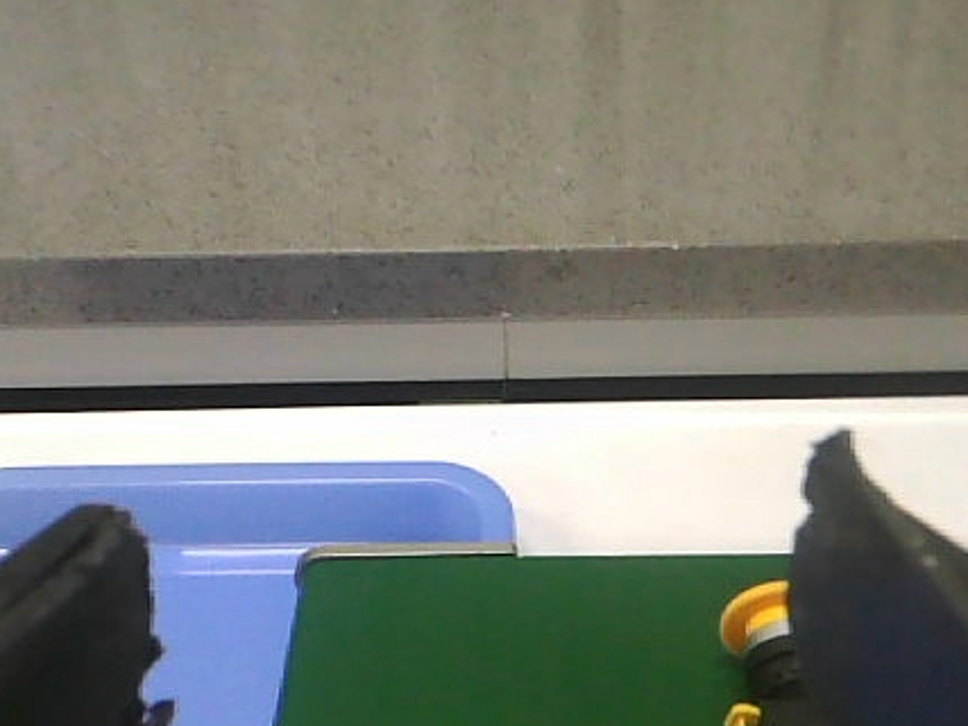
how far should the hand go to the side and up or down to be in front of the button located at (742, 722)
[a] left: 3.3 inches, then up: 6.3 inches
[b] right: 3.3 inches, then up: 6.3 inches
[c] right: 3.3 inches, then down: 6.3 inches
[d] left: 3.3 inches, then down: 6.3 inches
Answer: [c]
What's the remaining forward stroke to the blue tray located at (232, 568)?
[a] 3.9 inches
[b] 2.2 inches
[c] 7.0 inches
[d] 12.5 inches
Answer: [d]
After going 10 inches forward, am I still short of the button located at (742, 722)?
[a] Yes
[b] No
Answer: [b]
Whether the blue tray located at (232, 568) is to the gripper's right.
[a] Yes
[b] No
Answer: [b]
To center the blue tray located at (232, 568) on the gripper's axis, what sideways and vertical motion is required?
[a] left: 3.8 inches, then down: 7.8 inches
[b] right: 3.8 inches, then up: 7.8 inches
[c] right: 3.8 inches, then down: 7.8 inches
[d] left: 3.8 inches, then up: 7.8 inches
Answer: [a]
